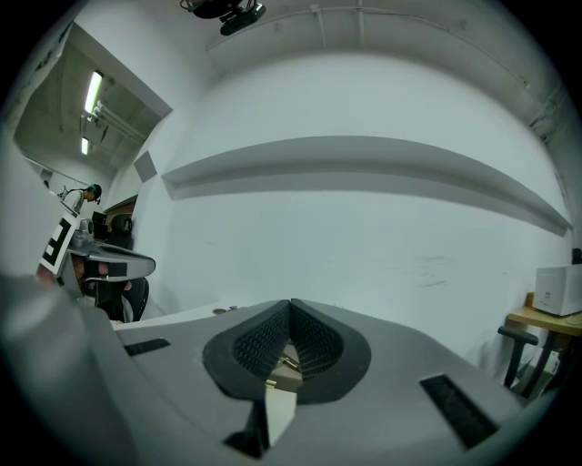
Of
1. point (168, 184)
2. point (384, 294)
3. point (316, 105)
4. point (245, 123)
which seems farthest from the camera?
point (168, 184)

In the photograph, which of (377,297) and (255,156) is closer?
(377,297)

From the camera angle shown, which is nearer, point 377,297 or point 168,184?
point 377,297

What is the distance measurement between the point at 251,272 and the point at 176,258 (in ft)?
2.03

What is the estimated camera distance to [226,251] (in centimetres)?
66.5

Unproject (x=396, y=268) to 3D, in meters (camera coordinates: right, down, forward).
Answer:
(0.423, 0.148, 0.449)

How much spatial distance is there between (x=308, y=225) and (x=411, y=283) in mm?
494

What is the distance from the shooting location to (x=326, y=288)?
0.51 metres

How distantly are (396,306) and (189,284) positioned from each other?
1066 mm

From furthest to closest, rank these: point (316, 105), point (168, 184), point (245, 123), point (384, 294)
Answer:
point (168, 184), point (245, 123), point (316, 105), point (384, 294)

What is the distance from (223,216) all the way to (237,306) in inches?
18.92

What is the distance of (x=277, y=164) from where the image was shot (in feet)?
2.25

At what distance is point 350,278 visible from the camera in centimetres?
49.3

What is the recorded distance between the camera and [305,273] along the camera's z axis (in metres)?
0.54

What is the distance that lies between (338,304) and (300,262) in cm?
22.7

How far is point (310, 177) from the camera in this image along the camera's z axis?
62.9 centimetres

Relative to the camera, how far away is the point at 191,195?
857 mm

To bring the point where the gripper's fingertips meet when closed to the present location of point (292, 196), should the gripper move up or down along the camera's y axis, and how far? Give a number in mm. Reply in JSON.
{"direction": "up", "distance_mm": 219}

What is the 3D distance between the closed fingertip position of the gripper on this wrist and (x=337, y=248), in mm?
469

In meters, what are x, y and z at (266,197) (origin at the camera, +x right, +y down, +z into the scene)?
(-0.113, -0.167, 0.667)

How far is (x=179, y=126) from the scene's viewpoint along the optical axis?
0.87 m

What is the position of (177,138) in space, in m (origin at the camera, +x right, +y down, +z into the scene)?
(-1.001, -0.830, 0.880)

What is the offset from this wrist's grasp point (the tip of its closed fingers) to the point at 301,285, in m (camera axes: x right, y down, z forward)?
(0.056, 0.167, 0.429)

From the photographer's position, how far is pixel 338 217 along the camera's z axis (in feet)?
1.82

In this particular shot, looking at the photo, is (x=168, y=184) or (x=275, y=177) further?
(x=168, y=184)

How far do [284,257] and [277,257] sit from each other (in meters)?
0.03

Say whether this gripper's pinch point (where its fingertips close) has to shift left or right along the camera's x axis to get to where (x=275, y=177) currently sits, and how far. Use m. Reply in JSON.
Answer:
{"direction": "left", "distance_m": 0.068}
